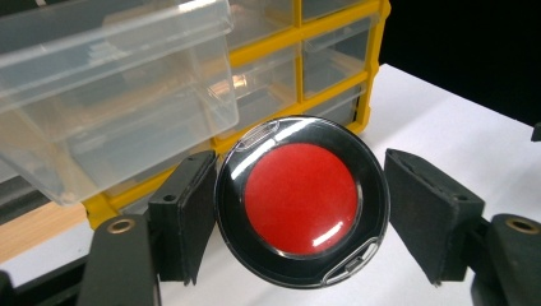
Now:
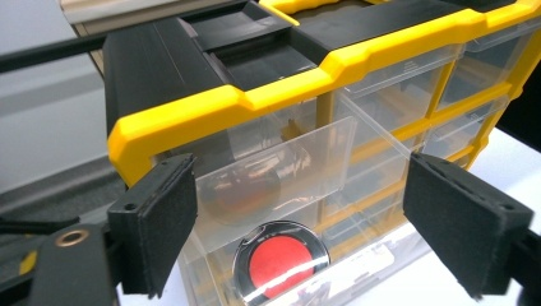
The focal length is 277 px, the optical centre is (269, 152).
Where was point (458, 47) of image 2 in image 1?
out of view
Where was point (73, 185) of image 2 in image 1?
[13, 201]
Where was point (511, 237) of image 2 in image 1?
on the gripper
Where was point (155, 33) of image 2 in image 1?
out of view
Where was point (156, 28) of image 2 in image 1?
out of view
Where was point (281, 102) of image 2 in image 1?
out of view
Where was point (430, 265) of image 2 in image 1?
hidden
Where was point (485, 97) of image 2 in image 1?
[356, 12]
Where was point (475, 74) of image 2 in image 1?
out of view
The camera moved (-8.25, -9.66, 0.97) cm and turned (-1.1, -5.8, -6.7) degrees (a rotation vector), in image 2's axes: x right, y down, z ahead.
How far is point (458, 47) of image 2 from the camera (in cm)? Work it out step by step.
Same point in image 1: out of view, so can't triangulate
Depth ≈ 21.0 cm
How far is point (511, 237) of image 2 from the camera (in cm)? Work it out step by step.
Same point in image 1: it moves with the camera, so can't triangulate
Depth ≈ 6.0 cm
